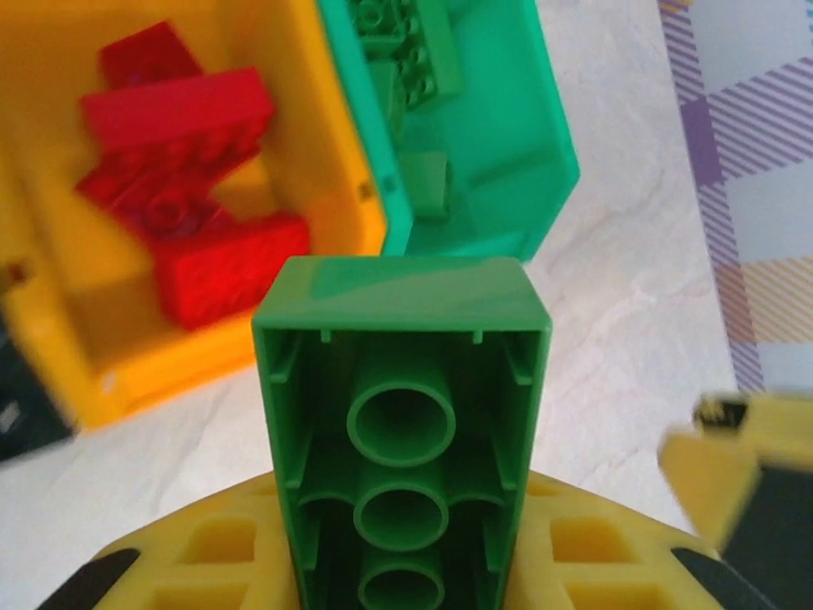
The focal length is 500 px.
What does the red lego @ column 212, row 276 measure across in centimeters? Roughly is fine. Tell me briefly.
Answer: Around 3 centimetres, I'd say.
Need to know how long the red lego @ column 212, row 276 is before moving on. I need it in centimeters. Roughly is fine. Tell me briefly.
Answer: close to 7 centimetres
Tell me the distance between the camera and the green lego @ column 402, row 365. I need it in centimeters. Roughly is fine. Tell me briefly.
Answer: 6 centimetres, roughly.
